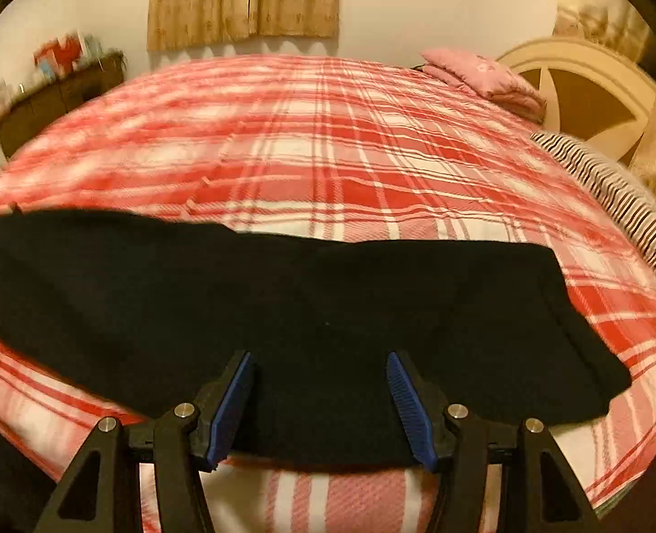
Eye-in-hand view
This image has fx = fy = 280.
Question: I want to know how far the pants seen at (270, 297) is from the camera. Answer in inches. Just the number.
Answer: 6.5

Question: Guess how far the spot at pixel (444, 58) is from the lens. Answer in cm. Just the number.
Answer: 91.0

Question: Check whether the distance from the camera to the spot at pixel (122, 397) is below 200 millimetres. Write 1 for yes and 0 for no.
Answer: 1

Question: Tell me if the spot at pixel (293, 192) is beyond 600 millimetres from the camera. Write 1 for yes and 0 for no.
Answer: 0

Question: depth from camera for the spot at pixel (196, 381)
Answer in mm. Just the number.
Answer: 124

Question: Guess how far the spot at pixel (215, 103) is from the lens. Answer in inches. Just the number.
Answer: 17.9

